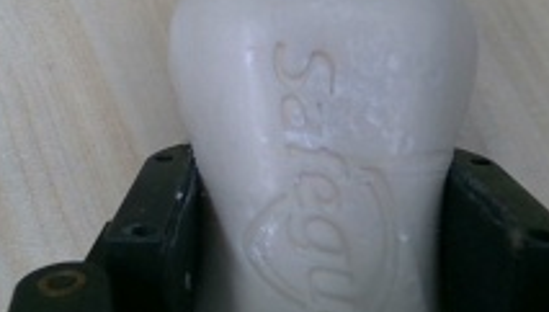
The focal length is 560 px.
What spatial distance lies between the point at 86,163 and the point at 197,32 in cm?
7.6

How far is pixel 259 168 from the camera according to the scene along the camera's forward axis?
0.070m

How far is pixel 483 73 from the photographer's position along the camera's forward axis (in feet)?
0.482

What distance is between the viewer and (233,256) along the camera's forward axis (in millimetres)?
73

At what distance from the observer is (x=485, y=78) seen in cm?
14.7

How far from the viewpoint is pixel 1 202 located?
13.6 cm

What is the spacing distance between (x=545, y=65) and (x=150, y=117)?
0.103m

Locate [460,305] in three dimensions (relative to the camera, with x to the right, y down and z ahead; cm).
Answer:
(2.6, 2.1, 8.0)

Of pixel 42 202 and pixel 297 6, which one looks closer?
pixel 297 6

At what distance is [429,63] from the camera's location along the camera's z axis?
0.232ft

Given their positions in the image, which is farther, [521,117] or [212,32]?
[521,117]

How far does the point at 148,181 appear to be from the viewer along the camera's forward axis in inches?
3.29

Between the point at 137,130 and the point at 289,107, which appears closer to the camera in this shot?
the point at 289,107

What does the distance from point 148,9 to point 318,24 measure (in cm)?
8.3

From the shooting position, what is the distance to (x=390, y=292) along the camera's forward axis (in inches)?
2.79

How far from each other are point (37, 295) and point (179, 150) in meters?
0.038

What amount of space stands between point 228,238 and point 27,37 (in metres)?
0.094

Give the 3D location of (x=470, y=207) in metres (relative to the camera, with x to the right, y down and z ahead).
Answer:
(0.027, 0.007, 0.077)

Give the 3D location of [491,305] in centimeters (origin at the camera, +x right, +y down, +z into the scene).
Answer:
(2.7, 1.9, 7.2)

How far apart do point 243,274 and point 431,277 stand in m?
0.026

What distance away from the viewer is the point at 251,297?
7.1cm
